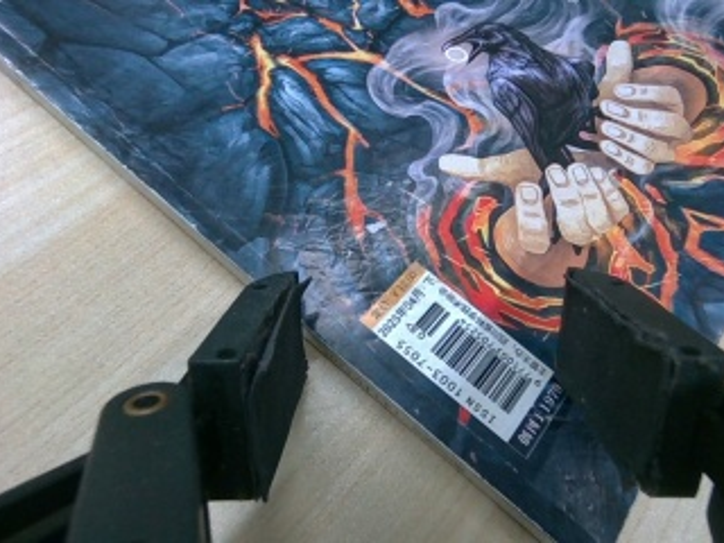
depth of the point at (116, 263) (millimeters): 120
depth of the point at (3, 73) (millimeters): 146
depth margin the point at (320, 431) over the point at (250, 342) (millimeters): 34
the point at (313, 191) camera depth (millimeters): 112
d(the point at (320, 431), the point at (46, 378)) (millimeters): 58
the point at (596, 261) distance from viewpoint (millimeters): 107
